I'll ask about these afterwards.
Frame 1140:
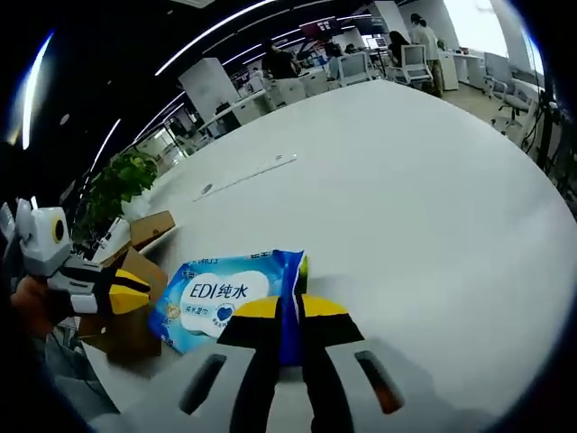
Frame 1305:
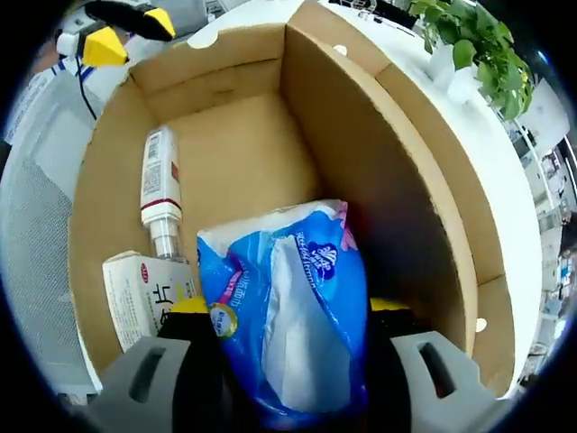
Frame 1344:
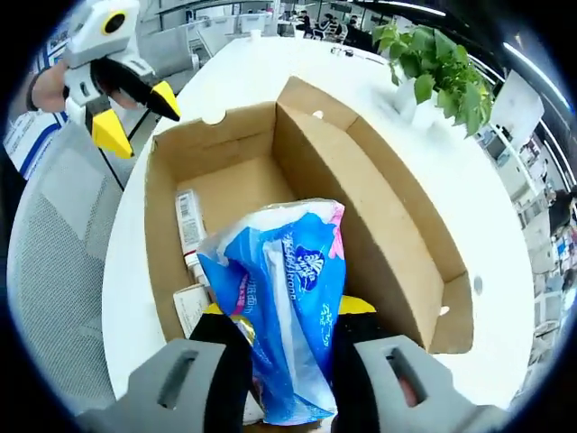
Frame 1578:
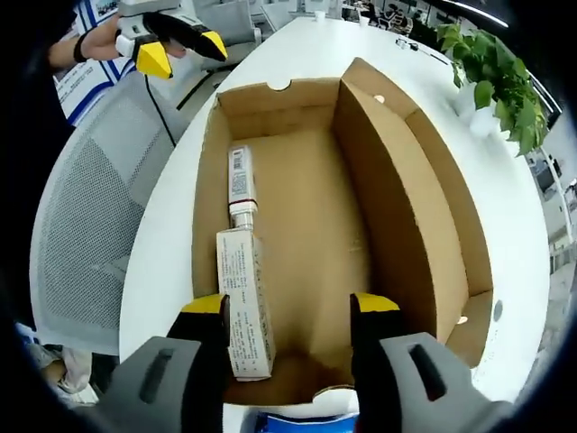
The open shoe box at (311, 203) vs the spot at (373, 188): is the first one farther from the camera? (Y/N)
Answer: Y
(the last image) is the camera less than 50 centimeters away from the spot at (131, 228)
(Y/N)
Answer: Y
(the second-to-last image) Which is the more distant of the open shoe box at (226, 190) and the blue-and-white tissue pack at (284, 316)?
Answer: As for the open shoe box at (226, 190) and the blue-and-white tissue pack at (284, 316), the farther away is the open shoe box.
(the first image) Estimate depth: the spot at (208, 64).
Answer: The camera is separated from the spot at (208, 64) by 368 centimeters.
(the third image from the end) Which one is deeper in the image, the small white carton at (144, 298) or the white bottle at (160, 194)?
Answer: In terms of distance to the camera, between the white bottle at (160, 194) and the small white carton at (144, 298) the larger belongs to the white bottle.
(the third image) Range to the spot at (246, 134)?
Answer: From where the picture was taken, the spot at (246, 134) is about 22 centimeters away.
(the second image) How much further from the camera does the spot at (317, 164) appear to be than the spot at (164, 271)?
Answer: The spot at (317, 164) is more remote from the camera than the spot at (164, 271) by 6 centimeters.
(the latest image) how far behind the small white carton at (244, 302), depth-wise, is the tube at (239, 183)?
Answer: The depth of the tube at (239, 183) minus the depth of the small white carton at (244, 302) comes out to 8 centimeters.
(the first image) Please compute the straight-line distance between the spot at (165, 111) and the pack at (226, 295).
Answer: The spot at (165, 111) and the pack at (226, 295) sit about 664 centimeters from each other.
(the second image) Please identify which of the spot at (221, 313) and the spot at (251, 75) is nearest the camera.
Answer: Looking at the spot at (221, 313) and the spot at (251, 75), the camera sits closer to the spot at (221, 313).
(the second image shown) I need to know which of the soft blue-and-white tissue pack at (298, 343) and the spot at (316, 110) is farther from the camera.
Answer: Between the soft blue-and-white tissue pack at (298, 343) and the spot at (316, 110), the object deeper in the scene is the spot at (316, 110).
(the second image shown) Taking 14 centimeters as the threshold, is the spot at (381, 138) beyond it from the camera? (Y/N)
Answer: N
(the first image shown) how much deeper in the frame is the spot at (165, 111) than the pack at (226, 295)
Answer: The additional distance from the camera to the spot at (165, 111), beyond the pack at (226, 295), is 428 centimeters.
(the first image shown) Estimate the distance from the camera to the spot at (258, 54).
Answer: The picture puts the spot at (258, 54) at a depth of 444 centimeters.
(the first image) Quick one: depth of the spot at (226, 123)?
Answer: The distance from the camera to the spot at (226, 123) comes out to 400 centimeters.
